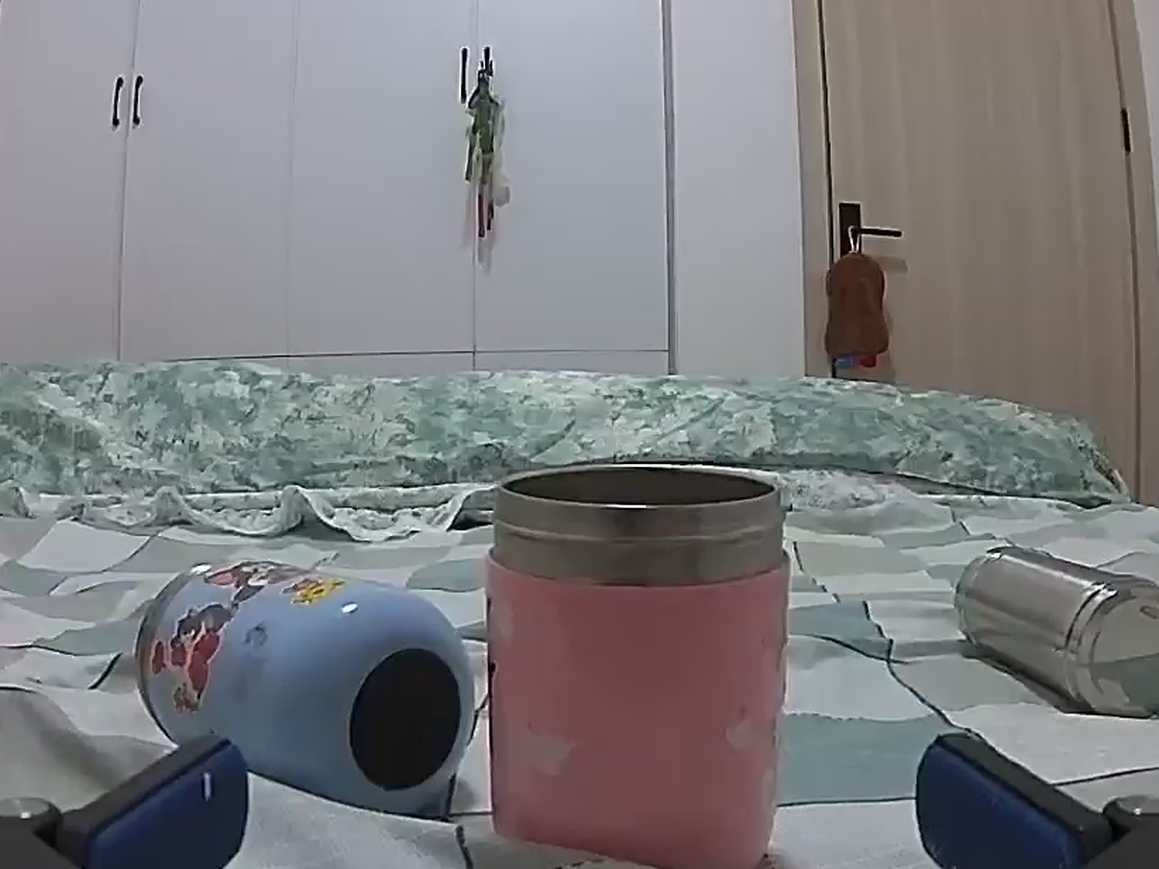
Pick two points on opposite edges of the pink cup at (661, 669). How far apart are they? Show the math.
Physical size ≈ 7.7 cm
Edge pixels: (489, 663), (785, 674)
Size in the image = √((785 − 489)² + (674 − 663)²) = 296 px
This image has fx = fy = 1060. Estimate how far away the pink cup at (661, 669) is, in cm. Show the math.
Depth = focal length × physical size ÷ size in the image = 1060 × 7.7 ÷ 296 = 27.6 cm
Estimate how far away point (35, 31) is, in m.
2.254
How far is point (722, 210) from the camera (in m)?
2.303
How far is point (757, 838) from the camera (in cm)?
27.5
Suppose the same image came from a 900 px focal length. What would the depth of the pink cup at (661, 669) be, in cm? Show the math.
Depth = focal length × physical size ÷ size in the image = 900 × 7.7 ÷ 296 = 23.4 cm
